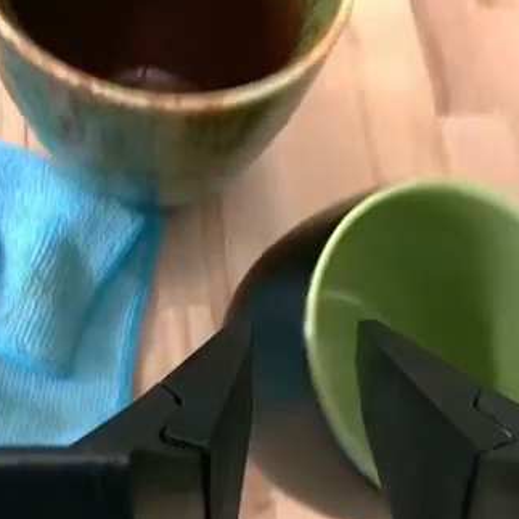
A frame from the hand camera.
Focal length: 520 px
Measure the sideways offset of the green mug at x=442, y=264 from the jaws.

4.6 centimeters right

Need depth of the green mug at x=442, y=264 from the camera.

16.5 centimeters

